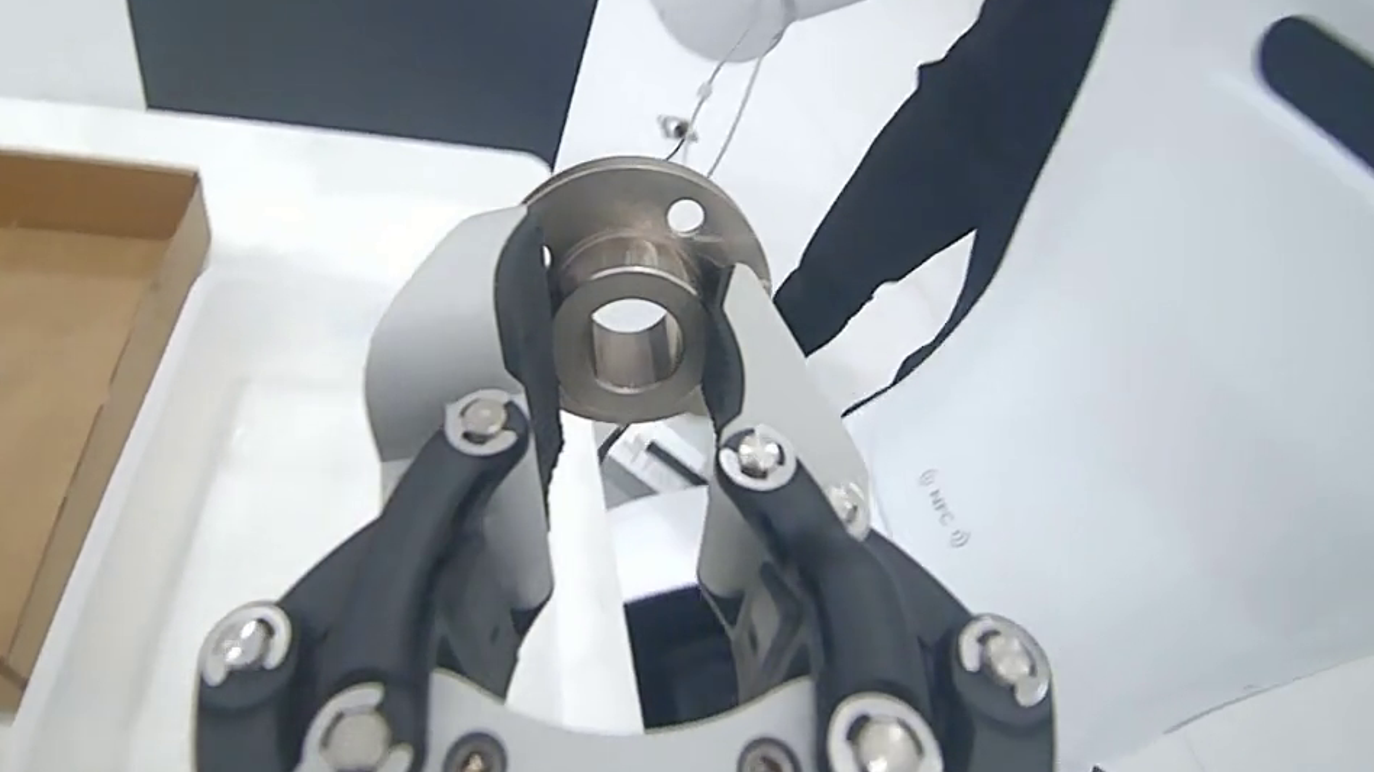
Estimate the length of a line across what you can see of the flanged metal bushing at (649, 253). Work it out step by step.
Physical size ~ 5.1 cm
Opposite edges: (633, 157), (678, 413)
Size in pixels = sqrt((678 - 633)**2 + (413 - 157)**2) = 260 px
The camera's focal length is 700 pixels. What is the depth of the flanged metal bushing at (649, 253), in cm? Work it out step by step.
Distance = focal length * physical size / size in pixels = 700 * 5.1 / 260 = 13.7 cm
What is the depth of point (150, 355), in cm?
40.0
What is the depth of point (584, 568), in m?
0.418
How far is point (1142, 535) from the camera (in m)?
0.254
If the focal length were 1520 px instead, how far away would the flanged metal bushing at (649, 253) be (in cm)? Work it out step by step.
Distance = focal length * physical size / size in pixels = 1520 * 5.1 / 260 = 29.8 cm
